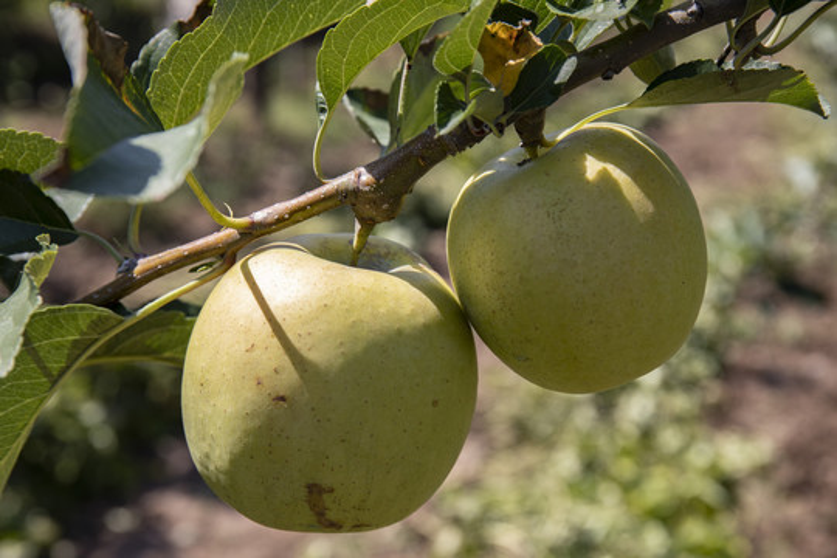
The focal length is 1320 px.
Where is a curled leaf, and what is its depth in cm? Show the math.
Position in the image: (507, 53)
Opposite edges: (496, 86), (521, 22)
Span in pixels = √((521 − 496)² + (86 − 22)²) = 69 px
True span ≈ 1.8 cm
Distance from the camera = focal length × true span / span in pixels = 1320 × 1.8 / 69 = 34.4 cm
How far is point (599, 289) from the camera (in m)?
0.364
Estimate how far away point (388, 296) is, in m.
0.370
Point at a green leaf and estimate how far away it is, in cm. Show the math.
Position in the image: (733, 87)
Opposite edges: (630, 103), (816, 89)
Span in pixels = √((816 − 630)² + (103 − 89)²) = 187 px
True span ≈ 5.0 cm
Distance from the camera = focal length × true span / span in pixels = 1320 × 5.0 / 187 = 35.3 cm
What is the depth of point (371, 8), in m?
0.342
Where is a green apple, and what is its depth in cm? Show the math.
Position in the image: (329, 385)
Opposite edges: (242, 512), (416, 254)
Span in pixels = √((416 − 242)² + (512 − 254)²) = 311 px
True span ≈ 8.6 cm
Distance from the camera = focal length × true span / span in pixels = 1320 × 8.6 / 311 = 36.5 cm
